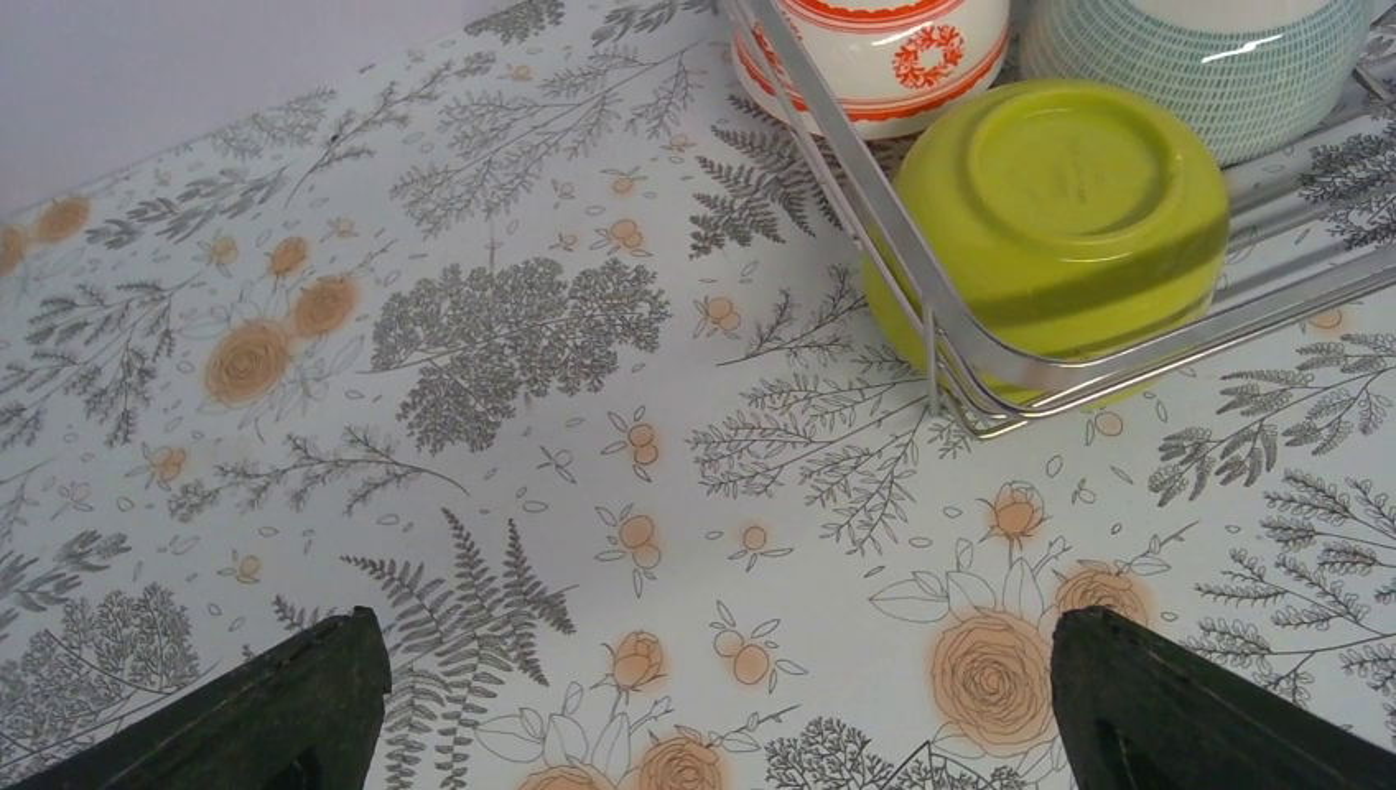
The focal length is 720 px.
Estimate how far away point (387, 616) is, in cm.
26.1
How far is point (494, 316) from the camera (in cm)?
30.5
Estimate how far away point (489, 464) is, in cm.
27.9
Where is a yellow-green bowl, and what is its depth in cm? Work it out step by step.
Location: (1059, 185)
Opposite edges: (999, 87), (1154, 334)
Size in pixels = √((1154 − 999)² + (334 − 87)²) = 292 px
True size ≈ 8.8 cm
Depth = focal length × true size ÷ size in pixels = 720 × 8.8 ÷ 292 = 21.7 cm
